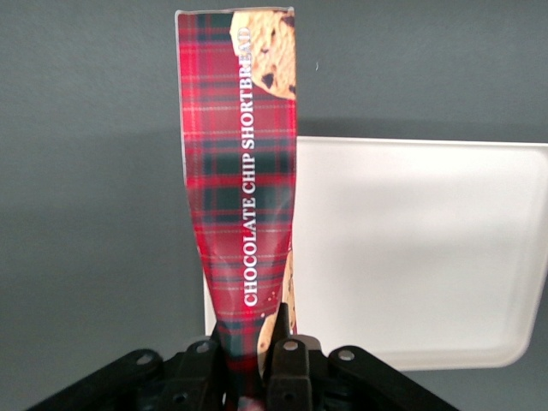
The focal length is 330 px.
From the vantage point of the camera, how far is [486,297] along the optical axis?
1.302ft

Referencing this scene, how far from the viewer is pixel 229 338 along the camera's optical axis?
0.371ft

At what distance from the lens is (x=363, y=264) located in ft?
1.221

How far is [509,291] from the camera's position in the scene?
39.7cm

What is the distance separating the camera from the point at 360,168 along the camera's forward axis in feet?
1.135

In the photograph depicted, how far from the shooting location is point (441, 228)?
37.0 cm

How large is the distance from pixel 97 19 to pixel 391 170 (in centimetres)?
31.4

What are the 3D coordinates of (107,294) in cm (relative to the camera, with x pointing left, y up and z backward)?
(18.1, -9.0, -35.5)

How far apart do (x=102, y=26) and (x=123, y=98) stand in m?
0.062

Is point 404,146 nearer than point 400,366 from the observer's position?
Yes

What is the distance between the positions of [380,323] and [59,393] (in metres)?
0.361

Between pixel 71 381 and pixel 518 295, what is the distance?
0.535 m

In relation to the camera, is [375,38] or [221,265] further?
[375,38]

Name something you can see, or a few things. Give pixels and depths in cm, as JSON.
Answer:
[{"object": "pale tray", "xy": [411, 248], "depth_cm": 37.3}, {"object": "red cookie box", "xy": [240, 214], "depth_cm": 10.7}]

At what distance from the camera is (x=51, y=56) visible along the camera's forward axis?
297 mm

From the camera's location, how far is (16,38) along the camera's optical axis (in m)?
0.290

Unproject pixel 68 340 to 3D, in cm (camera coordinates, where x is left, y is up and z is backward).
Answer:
(22.9, -14.4, -36.3)

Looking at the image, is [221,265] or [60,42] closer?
[221,265]
